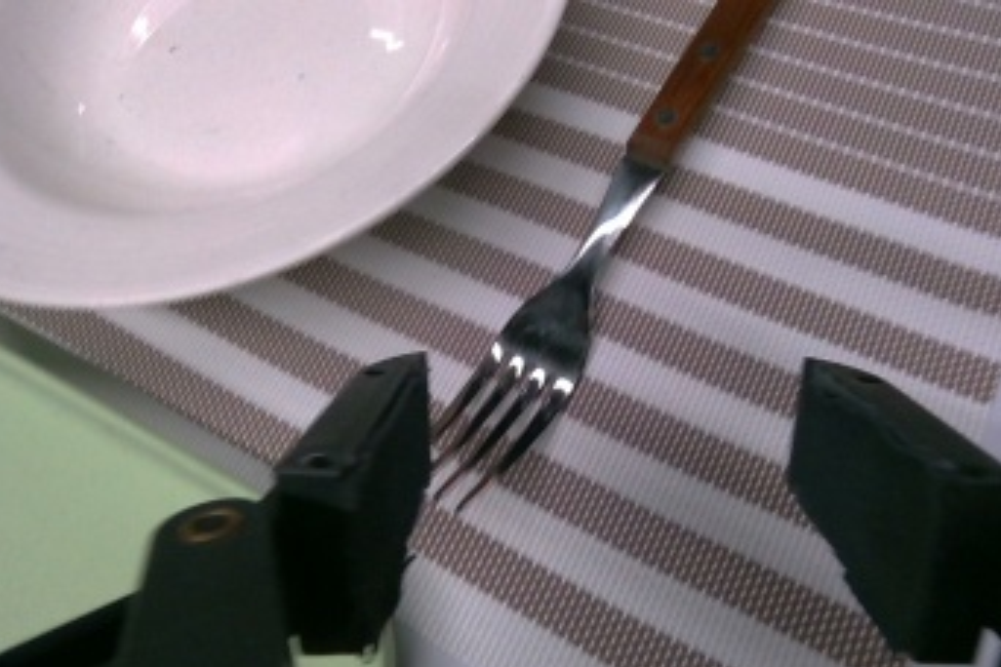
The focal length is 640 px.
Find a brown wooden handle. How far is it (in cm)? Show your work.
Position in the image: (712, 54)
Edge pixels: (677, 62), (716, 88)
Apparent size = √((716 - 677)² + (88 - 62)²) = 47 px
Real size ≈ 1.4 cm
Depth = focal length · real size / apparent size = 640 · 1.4 / 47 = 19.1 cm
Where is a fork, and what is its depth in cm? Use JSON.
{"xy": [513, 396], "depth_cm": 16.2}
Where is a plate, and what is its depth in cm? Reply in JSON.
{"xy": [177, 138], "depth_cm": 19.7}
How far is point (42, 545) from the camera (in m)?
0.159
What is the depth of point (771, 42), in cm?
19.3
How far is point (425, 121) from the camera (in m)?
0.161
